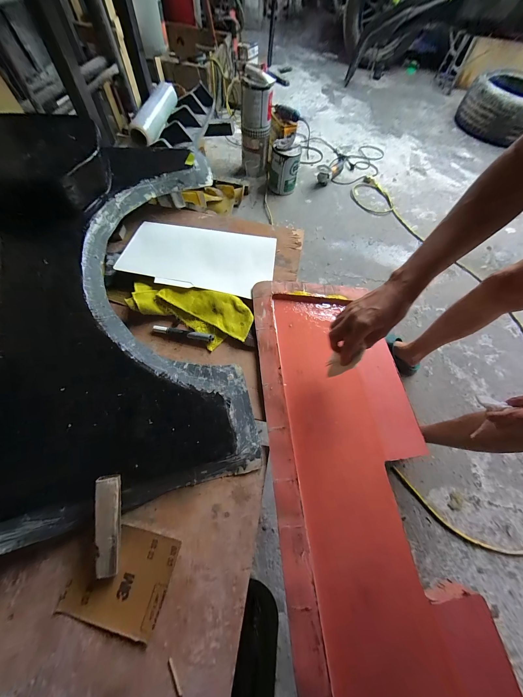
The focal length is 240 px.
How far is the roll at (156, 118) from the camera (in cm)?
102.7
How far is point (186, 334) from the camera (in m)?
0.520
